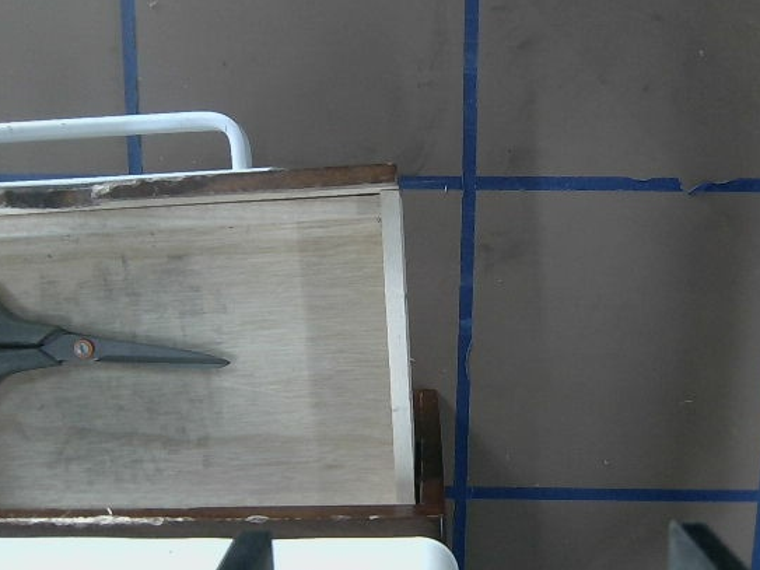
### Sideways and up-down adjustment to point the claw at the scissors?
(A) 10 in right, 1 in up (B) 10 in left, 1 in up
B

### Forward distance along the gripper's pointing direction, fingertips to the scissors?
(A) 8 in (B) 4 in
A

